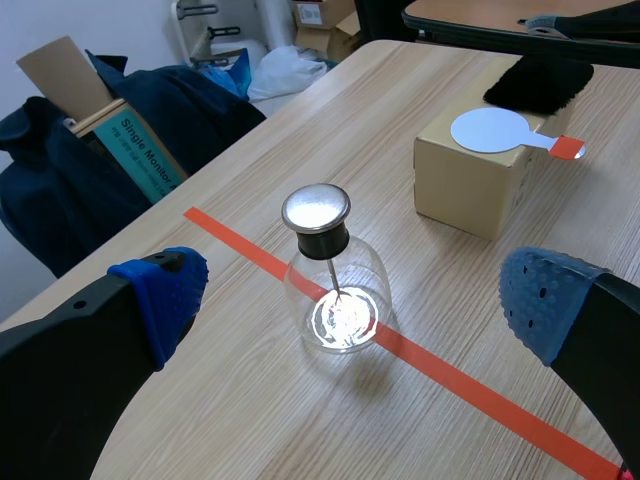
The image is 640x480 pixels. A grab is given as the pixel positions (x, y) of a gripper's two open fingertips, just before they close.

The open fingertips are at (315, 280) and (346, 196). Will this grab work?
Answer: Yes

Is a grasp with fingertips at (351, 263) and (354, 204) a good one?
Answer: Yes

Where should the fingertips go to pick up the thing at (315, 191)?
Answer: [[279, 247], [368, 220]]

